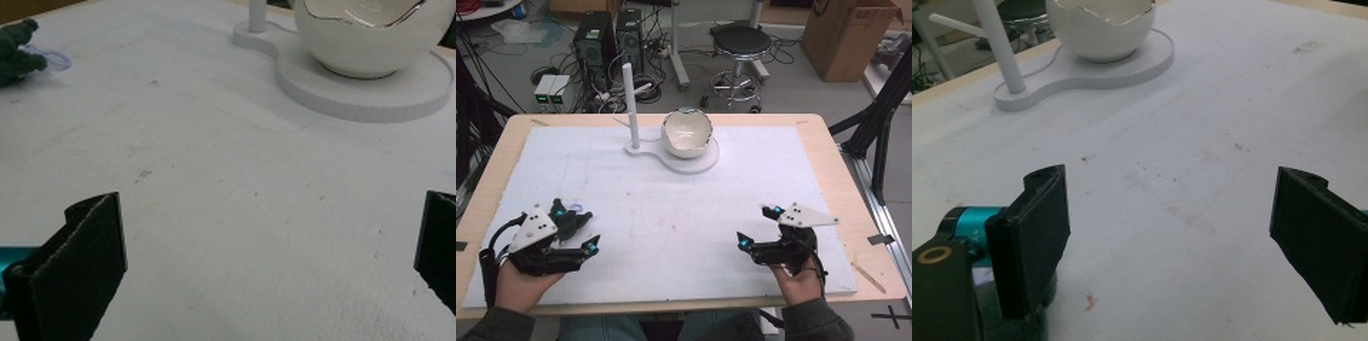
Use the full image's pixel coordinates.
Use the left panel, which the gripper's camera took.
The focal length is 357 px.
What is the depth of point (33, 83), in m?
0.371
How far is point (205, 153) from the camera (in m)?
0.274
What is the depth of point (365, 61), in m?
0.296
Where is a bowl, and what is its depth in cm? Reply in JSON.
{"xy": [372, 38], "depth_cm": 27.5}
